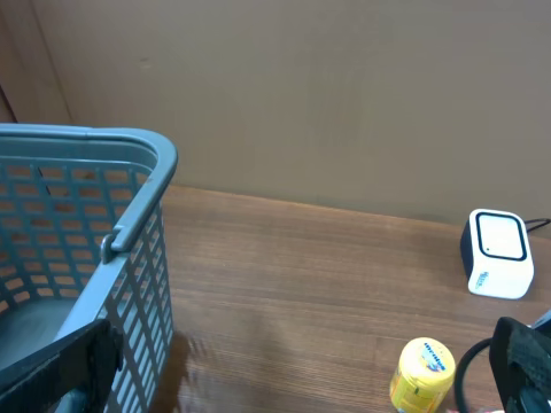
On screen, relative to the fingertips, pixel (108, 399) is lower.
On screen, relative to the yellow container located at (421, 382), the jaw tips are higher.
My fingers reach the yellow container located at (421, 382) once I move 12.0 centimetres right, 25.8 centimetres down and 19.3 centimetres forward.
